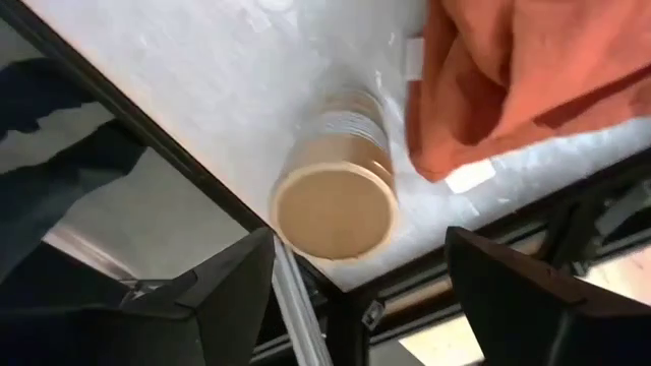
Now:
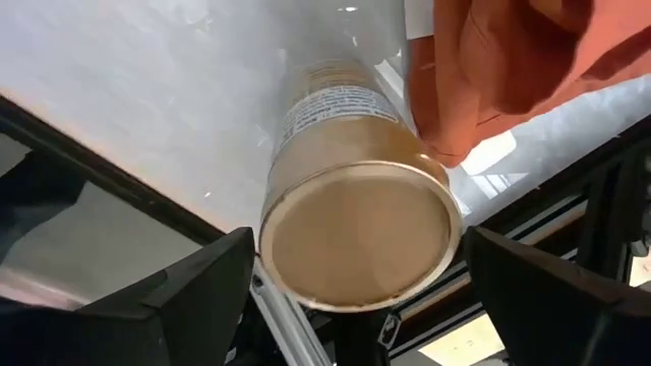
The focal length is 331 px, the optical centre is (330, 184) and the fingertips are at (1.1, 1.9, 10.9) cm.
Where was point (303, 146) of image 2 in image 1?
[306, 147]
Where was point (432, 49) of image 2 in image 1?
[420, 90]
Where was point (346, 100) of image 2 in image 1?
[343, 122]
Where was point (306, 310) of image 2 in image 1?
[308, 285]
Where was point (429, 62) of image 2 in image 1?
[418, 99]
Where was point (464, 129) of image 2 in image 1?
[442, 152]
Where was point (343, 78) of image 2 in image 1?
[350, 106]
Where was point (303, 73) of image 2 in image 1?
[325, 96]
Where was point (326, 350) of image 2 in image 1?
[320, 324]
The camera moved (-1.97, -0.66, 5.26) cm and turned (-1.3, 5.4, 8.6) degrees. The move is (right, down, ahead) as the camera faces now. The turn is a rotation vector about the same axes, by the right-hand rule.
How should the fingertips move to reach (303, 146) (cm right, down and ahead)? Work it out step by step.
In image 1: (306, 147)
Lens distortion: small
With the camera's turn undone = (306, 147) rotated by (1.3, -5.4, -8.6) degrees = (268, 145)
Parallax in x = 268 - 303 = -35 px
Pixels from centre = 268 - 330 = -62 px
Depth = (focal length * move right - pixels from centre * move ahead) / parallax = (331 * (-1.97) - (-62) * 5.26) / (-35) = (-652.07 - (-326.12)) / (-35) = -325.95 / (-35) = 9.3 cm
Right of the camera = (x - centre x) * depth / focal length = (303 - 330) * 9.3 / 331 = -0.8 cm
Down from the camera = (y - centre y) * depth / focal length = (146 - 184) * 9.3 / 331 = -1.1 cm
Offset = (right, down, depth) - fingertips = (-0.8, -1.1, 9.3) - (1.1, 1.9, 10.9) = (-1.9, -3.0, -1.6) cm
Between the fingers? no
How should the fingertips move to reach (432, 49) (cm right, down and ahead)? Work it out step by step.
In image 1: (420, 90)
Lens distortion: small
With the camera's turn undone = (420, 90) rotated by (1.3, -5.4, -8.6) degrees = (373, 74)
Parallax in x = 373 - 432 = -59 px
Pixels from centre = 373 - 330 = 43 px
Depth = (focal length * move right - pixels from centre * move ahead) / parallax = (331 * (-1.97) - 43 * 5.26) / (-59) = (-652.07 - 226.18) / (-59) = -878.25 / (-59) = 14.9 cm
Right of the camera = (x - centre x) * depth / focal length = (432 - 330) * 14.9 / 331 = 4.6 cm
Down from the camera = (y - centre y) * depth / focal length = (49 - 184) * 14.9 / 331 = -6.1 cm
Offset = (right, down, depth) - fingertips = (4.6, -6.1, 14.9) - (1.1, 1.9, 10.9) = (3.5, -8.0, 4.0) cm
Between the fingers? no
